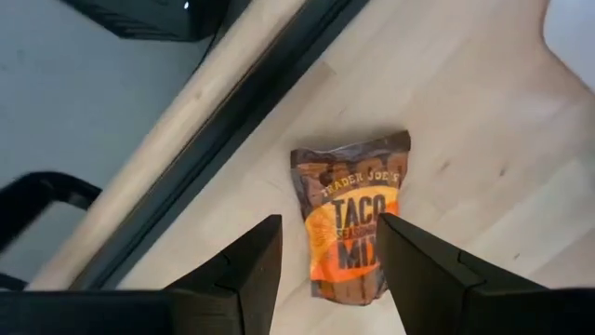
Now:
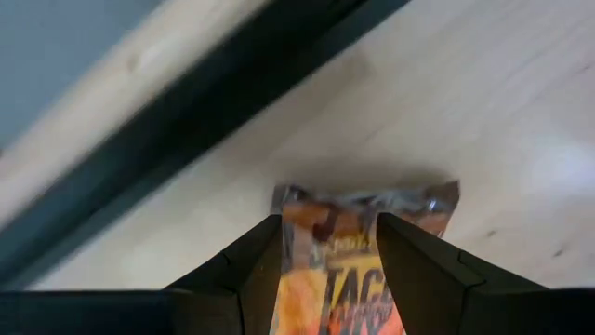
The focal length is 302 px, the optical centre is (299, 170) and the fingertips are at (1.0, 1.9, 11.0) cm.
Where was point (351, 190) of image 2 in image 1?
[339, 146]
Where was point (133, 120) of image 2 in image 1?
[202, 127]
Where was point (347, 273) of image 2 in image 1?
[347, 202]
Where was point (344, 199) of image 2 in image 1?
[336, 153]
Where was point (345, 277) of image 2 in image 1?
[347, 205]
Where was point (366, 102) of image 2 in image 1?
[335, 90]
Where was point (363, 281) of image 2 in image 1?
[359, 205]
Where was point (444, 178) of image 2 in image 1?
[399, 129]
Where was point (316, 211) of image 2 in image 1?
[319, 167]
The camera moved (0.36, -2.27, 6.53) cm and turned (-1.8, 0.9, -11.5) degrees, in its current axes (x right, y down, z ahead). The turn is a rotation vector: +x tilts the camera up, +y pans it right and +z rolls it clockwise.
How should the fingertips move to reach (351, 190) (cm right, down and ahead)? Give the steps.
Same point in image 1: (339, 146)
Lens distortion: small
With the camera's turn undone = (339, 146) rotated by (1.8, -0.9, 11.5) degrees = (339, 145)
Shift in y = 145 - 190 = -45 px
Pixels from centre = 145 - 170 = -25 px
Depth = (focal length * move down - pixels from centre * move ahead) / shift = (302 * (-2.27) - (-25) * 6.53) / (-45) = (-685.54 - (-163.25)) / (-45) = -522.29 / (-45) = 11.6 cm
Right of the camera = (x - centre x) * depth / focal length = (351 - 299) * 11.6 / 302 = 2.0 cm
Down from the camera = (y - centre y) * depth / focal length = (190 - 170) * 11.6 / 302 = 0.8 cm
From the fingertips = (right, down, depth) - fingertips = (2.0, 0.8, 11.6) - (1.0, 1.9, 11.0) = (1.0, -1.1, 0.6) cm
If I closed now, would that point be between the fingertips? maybe
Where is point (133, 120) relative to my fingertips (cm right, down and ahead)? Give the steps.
Same point in image 1: (202, 127)
Lens distortion: small
With the camera's turn undone = (202, 127) rotated by (1.8, -0.9, 11.5) degrees = (208, 98)
Shift in x = 208 - 133 = 75 px
Pixels from centre = 208 - 299 = -91 px
Depth = (focal length * move right - pixels from centre * move ahead) / shift = (302 * 0.36 - (-91) * 6.53) / 75 = (108.72 - (-594.23)) / 75 = 702.95 / 75 = 9.4 cm
Right of the camera = (x - centre x) * depth / focal length = (133 - 299) * 9.4 / 302 = -5.2 cm
Down from the camera = (y - centre y) * depth / focal length = (120 - 170) * 9.4 / 302 = -1.6 cm
From the fingertips = (right, down, depth) - fingertips = (-5.2, -1.6, 9.4) - (1.0, 1.9, 11.0) = (-6.2, -3.5, -1.6) cm
If I closed now, would that point be between the fingertips? no
